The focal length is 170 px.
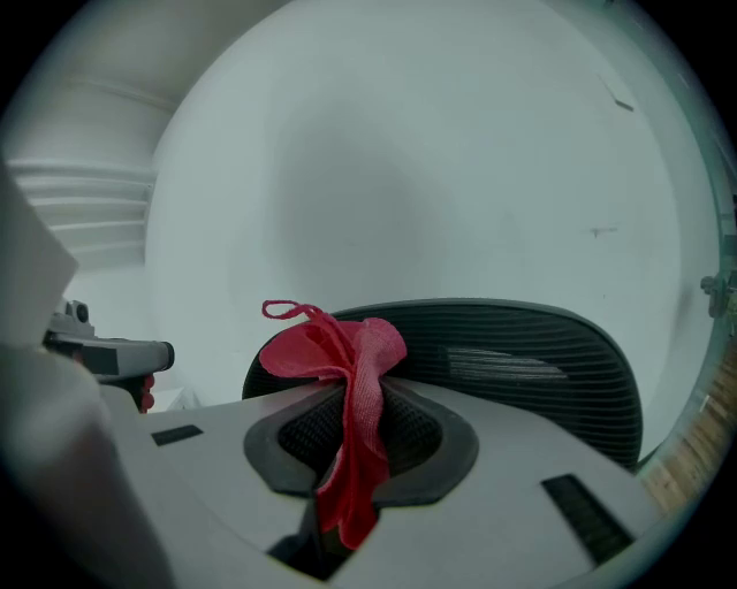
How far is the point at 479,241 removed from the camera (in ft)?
0.641

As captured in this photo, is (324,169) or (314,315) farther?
(324,169)

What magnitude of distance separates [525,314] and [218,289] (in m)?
0.562

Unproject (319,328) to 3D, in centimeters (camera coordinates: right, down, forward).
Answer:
(-3.4, 2.5, 11.5)

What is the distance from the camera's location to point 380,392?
9.0cm

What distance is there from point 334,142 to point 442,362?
0.334 m

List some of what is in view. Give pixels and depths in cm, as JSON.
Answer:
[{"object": "red cloth", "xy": [343, 366], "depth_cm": 9.8}]

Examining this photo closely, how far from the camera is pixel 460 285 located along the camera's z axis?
0.210 m

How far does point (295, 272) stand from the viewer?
284 millimetres

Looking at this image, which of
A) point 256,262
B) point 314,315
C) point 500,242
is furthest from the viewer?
point 256,262

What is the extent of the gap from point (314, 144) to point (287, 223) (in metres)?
0.149

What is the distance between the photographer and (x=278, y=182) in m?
0.272

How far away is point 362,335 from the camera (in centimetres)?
10.0

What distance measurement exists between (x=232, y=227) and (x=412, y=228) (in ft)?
1.275

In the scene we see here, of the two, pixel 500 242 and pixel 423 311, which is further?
pixel 500 242

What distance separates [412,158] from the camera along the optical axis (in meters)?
0.202

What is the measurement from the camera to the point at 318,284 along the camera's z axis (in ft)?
0.896

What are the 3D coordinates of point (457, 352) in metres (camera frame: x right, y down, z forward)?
(0.059, 0.040, 0.104)
